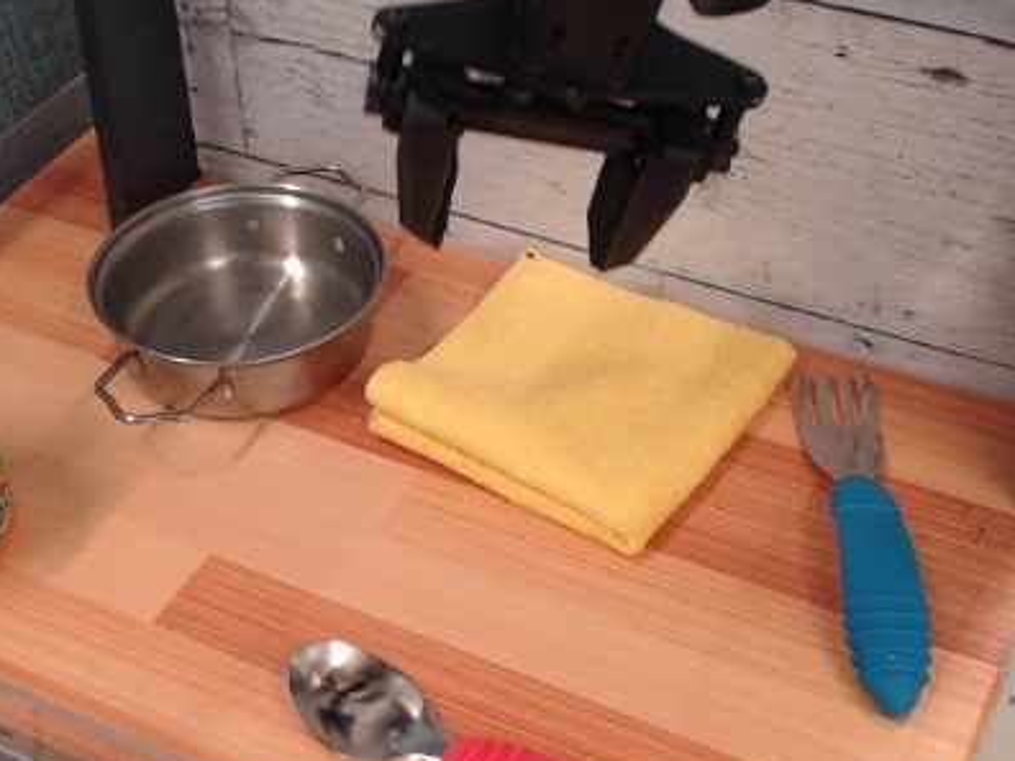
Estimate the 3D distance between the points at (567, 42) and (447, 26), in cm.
3.4
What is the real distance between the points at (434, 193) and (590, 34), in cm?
6.6
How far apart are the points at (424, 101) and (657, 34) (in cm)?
6.5
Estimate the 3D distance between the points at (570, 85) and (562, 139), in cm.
2.6
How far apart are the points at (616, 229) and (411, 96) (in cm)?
7.2
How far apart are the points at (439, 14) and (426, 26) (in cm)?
0.6
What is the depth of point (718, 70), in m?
0.408
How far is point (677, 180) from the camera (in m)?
0.418
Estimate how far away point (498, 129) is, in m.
0.417
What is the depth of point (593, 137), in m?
0.419
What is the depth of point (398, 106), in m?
0.411
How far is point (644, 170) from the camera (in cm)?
41.5
